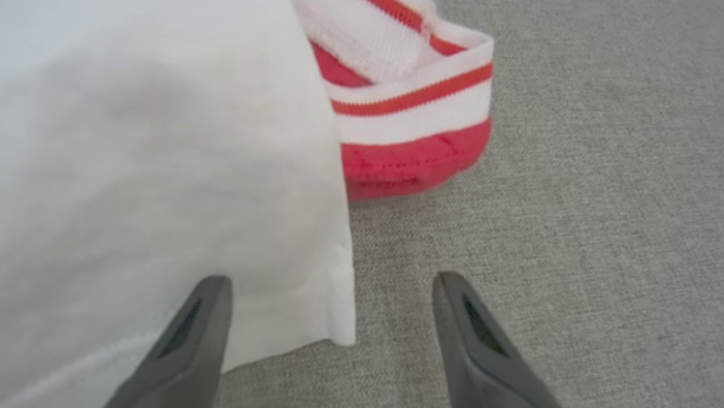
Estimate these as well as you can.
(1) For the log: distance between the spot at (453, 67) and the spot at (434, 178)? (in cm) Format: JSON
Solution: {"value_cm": 2.5}
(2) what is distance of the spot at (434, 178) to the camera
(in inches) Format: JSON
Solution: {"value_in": 4.7}
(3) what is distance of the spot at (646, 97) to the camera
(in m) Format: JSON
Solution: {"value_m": 0.191}
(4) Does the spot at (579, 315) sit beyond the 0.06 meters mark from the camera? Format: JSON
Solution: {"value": true}
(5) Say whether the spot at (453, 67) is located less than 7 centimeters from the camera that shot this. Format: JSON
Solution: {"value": false}
